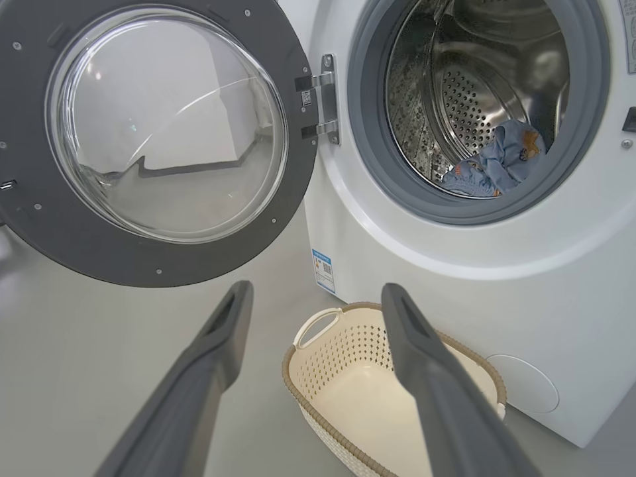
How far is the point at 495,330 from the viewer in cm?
46.6

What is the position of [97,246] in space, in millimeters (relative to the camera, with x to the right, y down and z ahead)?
(-284, 11, 400)

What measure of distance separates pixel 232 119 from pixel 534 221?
0.386 metres

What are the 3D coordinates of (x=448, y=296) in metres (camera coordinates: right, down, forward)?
(0.200, 0.089, 0.505)

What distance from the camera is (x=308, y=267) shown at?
0.906m

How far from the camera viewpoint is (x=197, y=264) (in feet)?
1.610

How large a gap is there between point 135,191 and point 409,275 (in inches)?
16.68

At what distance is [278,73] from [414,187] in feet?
0.877

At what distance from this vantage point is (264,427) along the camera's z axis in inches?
20.76

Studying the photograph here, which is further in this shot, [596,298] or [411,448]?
[411,448]

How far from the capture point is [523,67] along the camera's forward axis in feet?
1.972

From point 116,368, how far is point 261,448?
37.8cm

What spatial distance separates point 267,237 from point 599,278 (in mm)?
433

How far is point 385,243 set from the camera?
1.837 feet

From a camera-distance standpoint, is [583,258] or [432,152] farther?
[432,152]

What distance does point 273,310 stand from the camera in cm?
76.8

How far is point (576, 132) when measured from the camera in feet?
1.030

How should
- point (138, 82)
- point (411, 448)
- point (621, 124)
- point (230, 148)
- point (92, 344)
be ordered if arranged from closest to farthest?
point (621, 124), point (138, 82), point (230, 148), point (411, 448), point (92, 344)

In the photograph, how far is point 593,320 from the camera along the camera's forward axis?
1.189 ft

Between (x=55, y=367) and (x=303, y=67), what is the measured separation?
2.630 ft

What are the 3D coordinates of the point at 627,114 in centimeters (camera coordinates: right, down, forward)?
(27.3, -11.0, 28.2)

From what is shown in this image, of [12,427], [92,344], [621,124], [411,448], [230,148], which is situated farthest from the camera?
[92,344]

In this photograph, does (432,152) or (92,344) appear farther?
(92,344)
